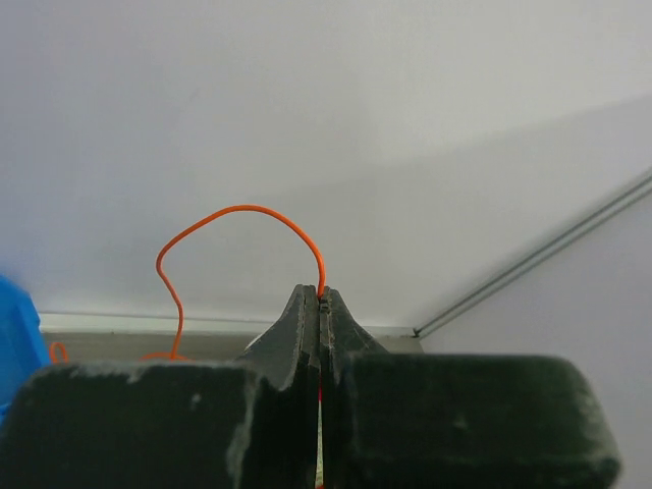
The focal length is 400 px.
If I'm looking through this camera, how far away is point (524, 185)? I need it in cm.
Approximately 67.0 cm.

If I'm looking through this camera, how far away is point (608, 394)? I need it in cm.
Approximately 75.4 cm.

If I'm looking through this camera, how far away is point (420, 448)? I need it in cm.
Approximately 3.0 cm.

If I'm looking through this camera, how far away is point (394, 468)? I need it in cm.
Approximately 2.9 cm.

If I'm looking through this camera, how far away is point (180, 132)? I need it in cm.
Approximately 39.4 cm.

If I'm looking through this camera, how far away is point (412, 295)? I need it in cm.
Approximately 89.8 cm.

